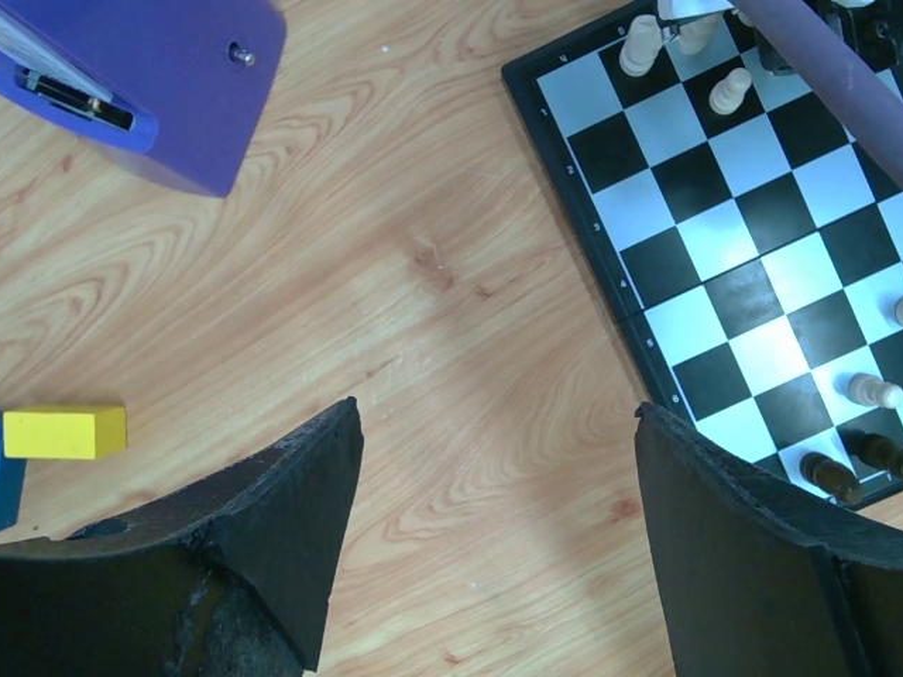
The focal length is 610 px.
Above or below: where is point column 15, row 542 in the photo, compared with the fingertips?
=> below
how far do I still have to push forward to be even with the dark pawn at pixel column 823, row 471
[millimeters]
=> approx. 59 mm
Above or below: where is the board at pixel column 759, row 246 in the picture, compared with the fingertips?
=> above
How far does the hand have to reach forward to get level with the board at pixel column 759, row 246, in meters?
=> approx. 0.152 m
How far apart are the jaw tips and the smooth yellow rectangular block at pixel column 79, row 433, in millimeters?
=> approx. 280 mm
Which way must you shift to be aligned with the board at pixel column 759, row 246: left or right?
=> right
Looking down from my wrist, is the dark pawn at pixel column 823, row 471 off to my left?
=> no
